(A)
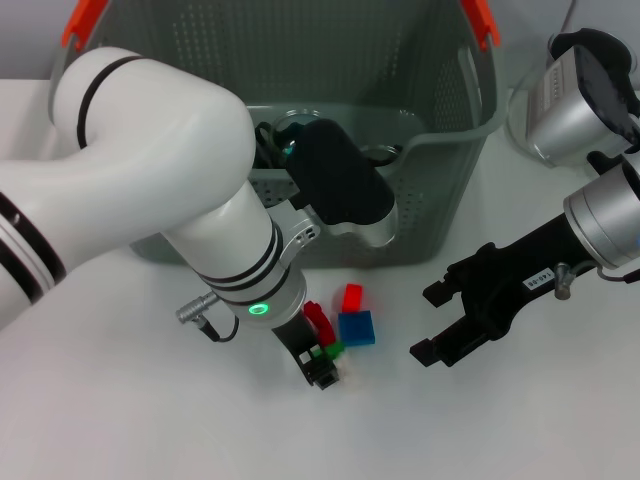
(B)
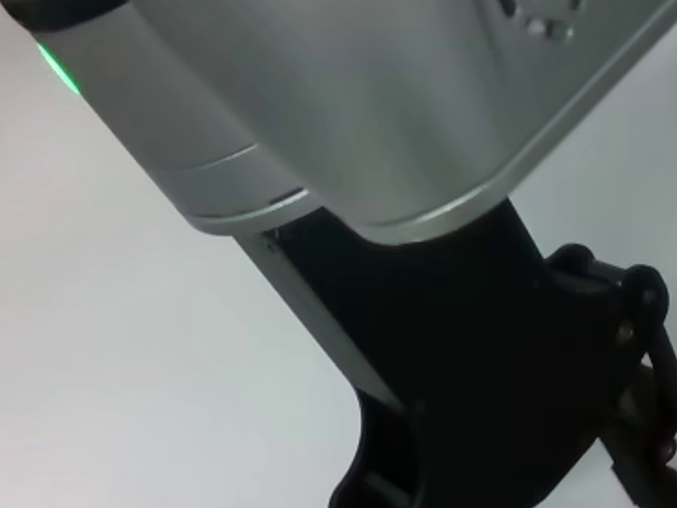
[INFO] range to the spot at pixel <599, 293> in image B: 217 millimeters
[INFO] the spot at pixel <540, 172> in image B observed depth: 380 millimeters
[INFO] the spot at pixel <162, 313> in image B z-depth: 413 millimeters
